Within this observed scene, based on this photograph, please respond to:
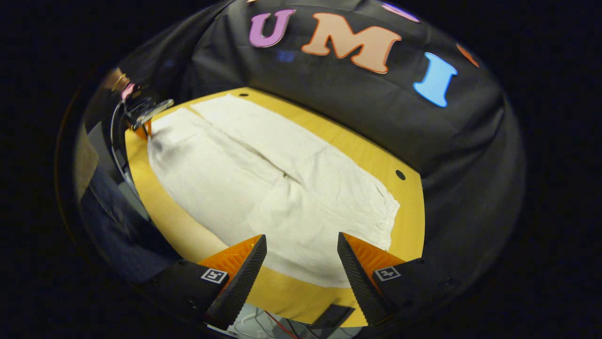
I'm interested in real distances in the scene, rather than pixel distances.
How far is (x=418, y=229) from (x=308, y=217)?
34.7cm

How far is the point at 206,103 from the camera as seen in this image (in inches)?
19.95

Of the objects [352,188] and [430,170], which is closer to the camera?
[352,188]

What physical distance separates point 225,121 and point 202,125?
0.08 meters

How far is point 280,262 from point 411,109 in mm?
699

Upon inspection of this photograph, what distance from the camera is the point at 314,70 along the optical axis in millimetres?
503

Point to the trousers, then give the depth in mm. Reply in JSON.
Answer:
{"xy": [263, 188], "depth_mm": 300}

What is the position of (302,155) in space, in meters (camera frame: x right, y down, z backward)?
(0.002, -0.056, -0.410)

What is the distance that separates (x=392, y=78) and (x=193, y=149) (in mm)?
732

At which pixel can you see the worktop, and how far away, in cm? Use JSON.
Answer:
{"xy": [367, 150], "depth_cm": 55.4}

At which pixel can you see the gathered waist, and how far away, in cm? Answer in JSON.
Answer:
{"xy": [383, 209], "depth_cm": 34.5}

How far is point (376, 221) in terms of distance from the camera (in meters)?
0.31

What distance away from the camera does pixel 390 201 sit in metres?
0.37

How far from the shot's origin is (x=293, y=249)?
0.23 metres

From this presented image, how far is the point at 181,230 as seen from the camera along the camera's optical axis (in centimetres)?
18.4

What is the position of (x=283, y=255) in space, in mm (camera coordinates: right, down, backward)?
(-29, 153, -216)

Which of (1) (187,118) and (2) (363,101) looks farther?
(2) (363,101)

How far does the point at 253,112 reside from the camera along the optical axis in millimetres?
528

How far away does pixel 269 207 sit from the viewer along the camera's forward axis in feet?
0.90

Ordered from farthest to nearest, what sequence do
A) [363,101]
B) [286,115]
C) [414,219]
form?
1. [286,115]
2. [363,101]
3. [414,219]
